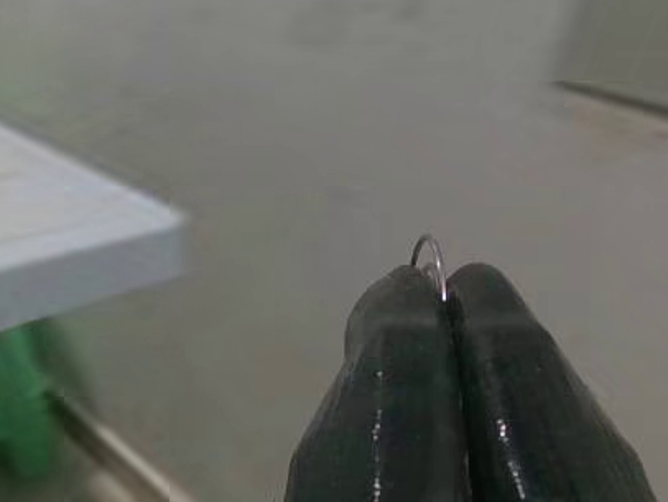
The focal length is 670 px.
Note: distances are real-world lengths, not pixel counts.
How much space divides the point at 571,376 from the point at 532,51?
1.525 ft

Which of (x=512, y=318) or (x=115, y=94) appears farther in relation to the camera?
(x=115, y=94)

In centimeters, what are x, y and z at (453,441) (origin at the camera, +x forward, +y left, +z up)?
(6.3, -1.1, -1.8)

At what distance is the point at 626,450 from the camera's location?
64mm

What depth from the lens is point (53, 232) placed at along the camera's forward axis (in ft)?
1.485

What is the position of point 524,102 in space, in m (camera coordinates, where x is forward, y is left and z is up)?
(0.504, -0.144, 0.113)

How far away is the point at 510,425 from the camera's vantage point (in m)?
0.063

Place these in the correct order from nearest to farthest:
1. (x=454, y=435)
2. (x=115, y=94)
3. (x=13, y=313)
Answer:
(x=454, y=435) → (x=13, y=313) → (x=115, y=94)

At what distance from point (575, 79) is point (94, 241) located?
1.140 ft

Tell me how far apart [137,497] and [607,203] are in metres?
0.953

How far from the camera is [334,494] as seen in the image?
2.32 inches

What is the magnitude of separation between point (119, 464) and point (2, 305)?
0.833 metres

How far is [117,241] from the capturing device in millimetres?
455

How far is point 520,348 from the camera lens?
0.072 metres

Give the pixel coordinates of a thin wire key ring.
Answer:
[428, 255]

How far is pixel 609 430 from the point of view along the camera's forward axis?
0.213 ft

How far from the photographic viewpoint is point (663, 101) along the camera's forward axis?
0.430m

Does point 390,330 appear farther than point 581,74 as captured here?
No
